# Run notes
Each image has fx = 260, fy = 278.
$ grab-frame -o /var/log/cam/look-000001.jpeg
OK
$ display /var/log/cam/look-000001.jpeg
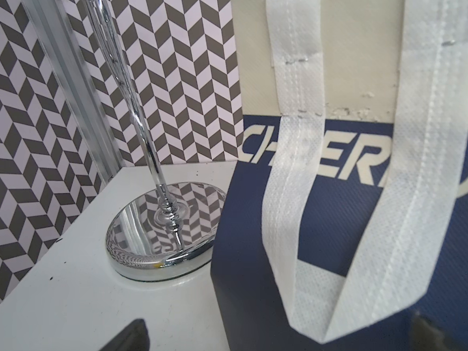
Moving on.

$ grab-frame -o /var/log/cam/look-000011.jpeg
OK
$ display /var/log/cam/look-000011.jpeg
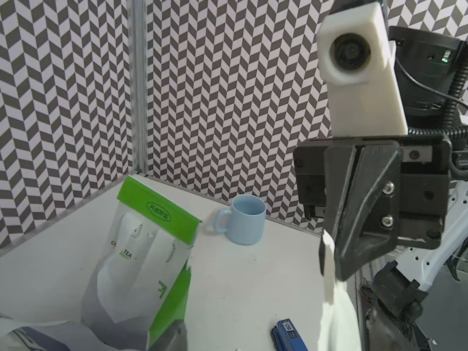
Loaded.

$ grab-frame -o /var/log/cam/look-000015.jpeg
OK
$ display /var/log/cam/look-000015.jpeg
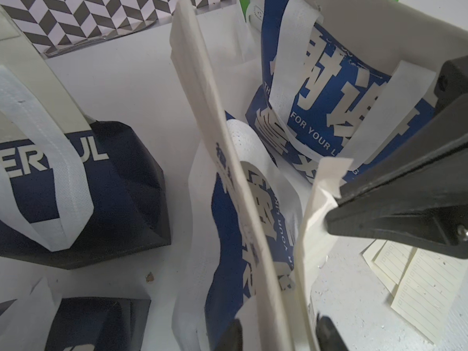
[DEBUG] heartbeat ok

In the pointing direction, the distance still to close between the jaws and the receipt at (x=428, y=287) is 185 mm.
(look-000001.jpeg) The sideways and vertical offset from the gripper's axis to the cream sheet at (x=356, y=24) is 37 mm to the right and 91 mm up.
